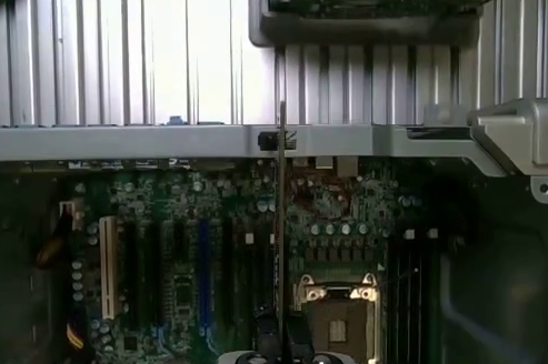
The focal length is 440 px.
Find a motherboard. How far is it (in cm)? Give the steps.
Position in the image: (172, 242)
Opposite edges: (68, 275), (386, 268)
Span in pixels = √((386 − 68)² + (275 − 268)²) = 318 px
Real span ≈ 27.5 cm
Depth = focal length × real span / span in pixels = 440 × 27.5 / 318 = 38.1 cm
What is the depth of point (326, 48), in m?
0.39
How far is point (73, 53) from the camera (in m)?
0.39
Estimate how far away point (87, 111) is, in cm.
38.7
